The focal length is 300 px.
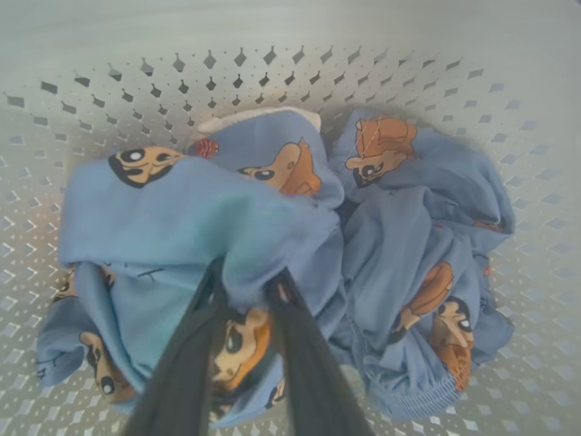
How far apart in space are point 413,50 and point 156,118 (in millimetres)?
121

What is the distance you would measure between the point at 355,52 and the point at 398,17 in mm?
20

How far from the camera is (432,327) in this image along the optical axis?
13.7 centimetres

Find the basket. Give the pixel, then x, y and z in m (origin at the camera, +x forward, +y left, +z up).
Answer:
[232, 78], at (0.127, 0.026, 0.062)

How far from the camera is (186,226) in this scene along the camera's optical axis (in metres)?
0.089

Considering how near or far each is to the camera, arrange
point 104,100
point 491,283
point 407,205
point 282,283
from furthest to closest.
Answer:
point 491,283, point 407,205, point 104,100, point 282,283

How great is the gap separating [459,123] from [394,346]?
0.123 m

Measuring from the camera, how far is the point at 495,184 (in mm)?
172

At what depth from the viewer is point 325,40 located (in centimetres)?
11.8

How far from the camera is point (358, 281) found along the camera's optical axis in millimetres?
141

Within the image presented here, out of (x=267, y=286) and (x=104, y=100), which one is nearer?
(x=267, y=286)

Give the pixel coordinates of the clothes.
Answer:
(171, 212)

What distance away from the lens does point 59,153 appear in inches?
5.16

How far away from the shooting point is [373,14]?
0.109 meters

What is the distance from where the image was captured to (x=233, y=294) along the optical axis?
0.080 meters

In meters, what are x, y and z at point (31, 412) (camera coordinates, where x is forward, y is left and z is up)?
(0.128, 0.125, -0.096)

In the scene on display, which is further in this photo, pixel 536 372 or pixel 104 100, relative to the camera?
pixel 536 372

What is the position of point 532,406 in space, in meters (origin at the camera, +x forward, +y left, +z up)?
(0.166, -0.126, -0.098)

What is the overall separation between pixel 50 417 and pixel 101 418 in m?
0.044
